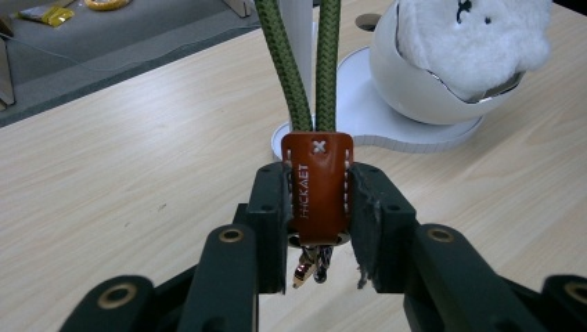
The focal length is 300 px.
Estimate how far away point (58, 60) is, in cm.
156.9
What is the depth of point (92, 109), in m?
0.353
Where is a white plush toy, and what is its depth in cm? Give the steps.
Location: (475, 40)
Edge pixels: (399, 49), (548, 49)
Size in pixels = 548 - 399 = 149 px
Physical size ≈ 12.5 cm
Depth = focal length · physical size / size in pixels = 300 · 12.5 / 149 = 25.2 cm
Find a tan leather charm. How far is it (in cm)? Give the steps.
Location: (316, 151)
Edge pixels: (317, 132), (317, 244)
Size in pixels = 244 - 132 = 112 px
Physical size ≈ 3.5 cm
Depth = focal length · physical size / size in pixels = 300 · 3.5 / 112 = 9.4 cm
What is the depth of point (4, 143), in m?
0.327
